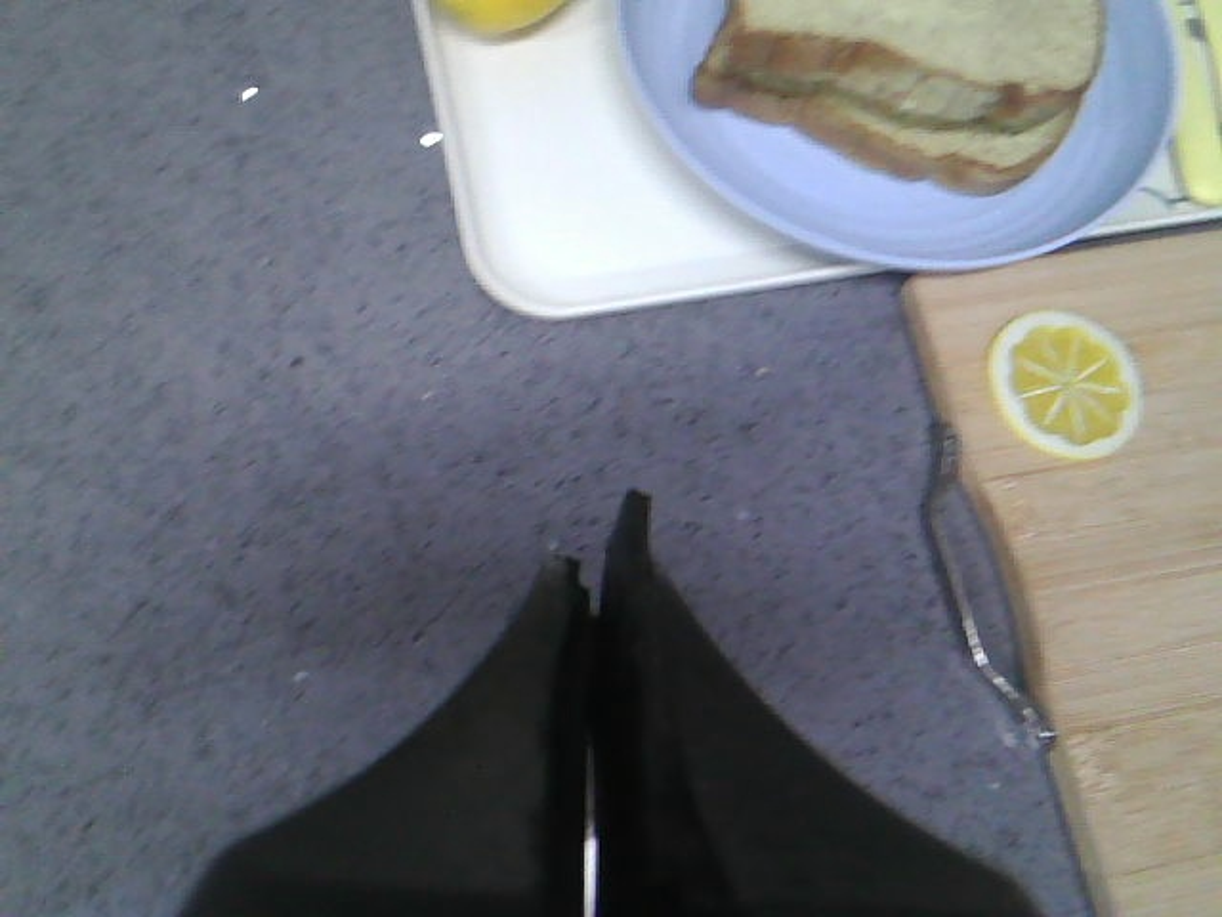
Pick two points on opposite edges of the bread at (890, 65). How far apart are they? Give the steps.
Actual size ≈ 14.6 cm
Endpoints: (705, 65), (1096, 65)
Apparent size = 1096 − 705 = 391 px
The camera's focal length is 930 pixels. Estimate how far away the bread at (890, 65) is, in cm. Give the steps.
Distance from the camera = focal length × actual size / apparent size = 930 × 14.6 / 391 = 34.7 cm
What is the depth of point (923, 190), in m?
0.395
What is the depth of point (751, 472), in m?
0.354
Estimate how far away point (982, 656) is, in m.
0.335
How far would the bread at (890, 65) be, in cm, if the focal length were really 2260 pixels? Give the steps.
Distance from the camera = focal length × actual size / apparent size = 2260 × 14.6 / 391 = 84.4 cm
